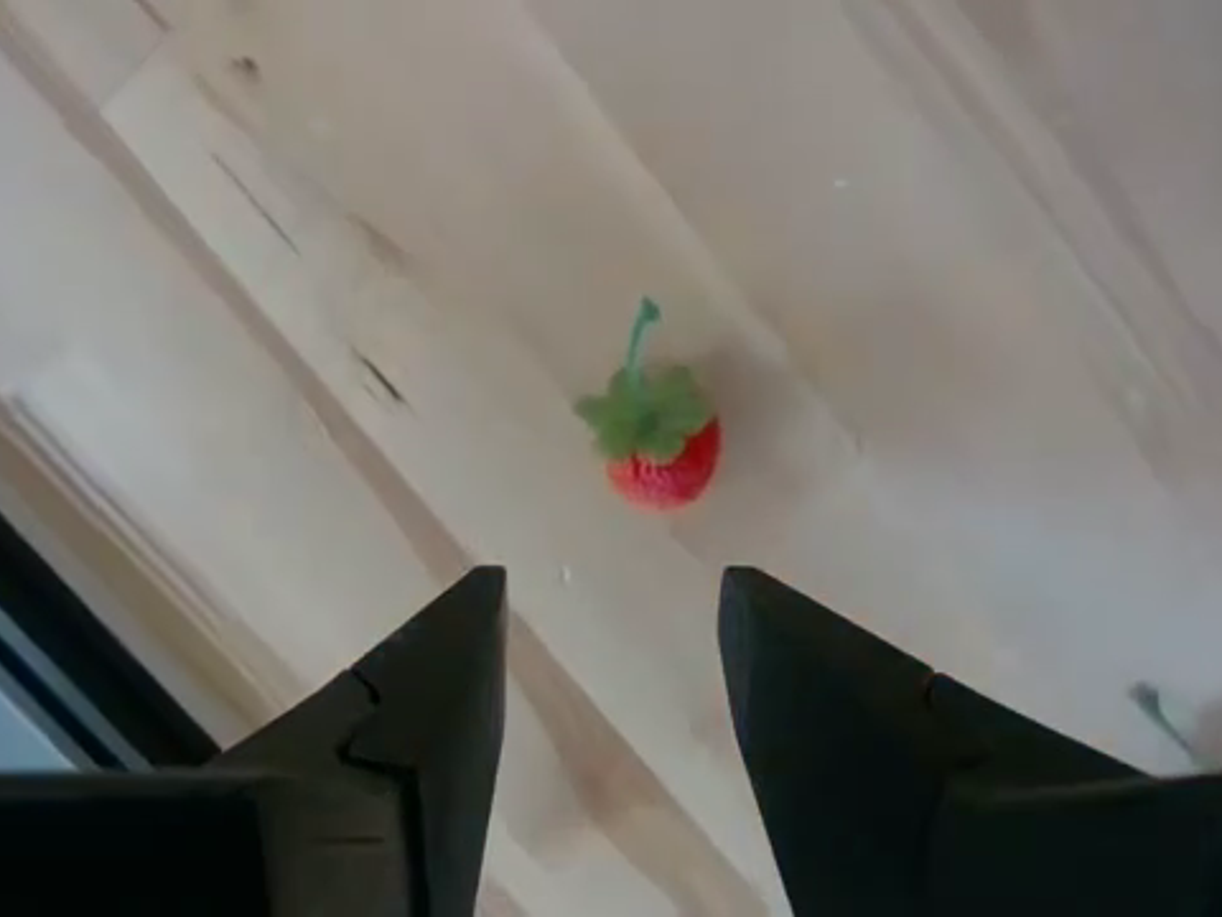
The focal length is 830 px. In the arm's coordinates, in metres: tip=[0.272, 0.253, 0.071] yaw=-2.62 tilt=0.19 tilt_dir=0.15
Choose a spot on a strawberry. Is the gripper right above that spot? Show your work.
Strawberry: pixel (663, 452)
Spot straight below the gripper: (661, 468)
Offset right in the image ≈ 0.000 m
Offset up in the image ≈ 0.004 m
Image right, in the arm's axes = (cos(yaw), sin(yaw)) = (cos(-2.62), sin(-2.62)) = (-0.867, -0.498)
Image up, in the arm's axes = (-sin(yaw), cos(yaw)) = (0.498, -0.867)
Move = offset right * image right + offset up * image up = 0.000 * (-0.867, -0.498) + 0.004 * (0.498, -0.867) = (0.002, -0.003) m
Goal = tip + move = (0.272, 0.253) + (0.002, -0.003) = (0.274, 0.250) m
Length of the move = sqrt(0.002^2 + (-0.003)^2) = 0.004 m
Lined up (within 0.02 m)? 0.004 < 0.02, so yes
